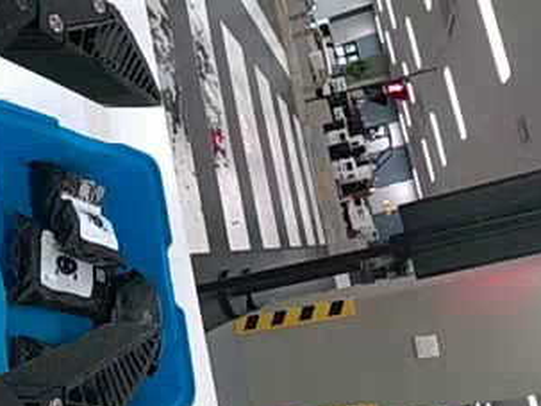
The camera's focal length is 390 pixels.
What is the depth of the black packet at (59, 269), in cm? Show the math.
Physical span ≈ 9.7 cm
Endpoints: (13, 258), (109, 282)
Span in the image = √((109 - 13)² + (282 - 258)²) = 99 px
Distance = focal length × physical span / span in the image = 390 × 9.7 / 99 = 38.2 cm
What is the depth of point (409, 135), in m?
7.62
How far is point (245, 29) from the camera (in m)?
4.57
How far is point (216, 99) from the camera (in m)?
3.10
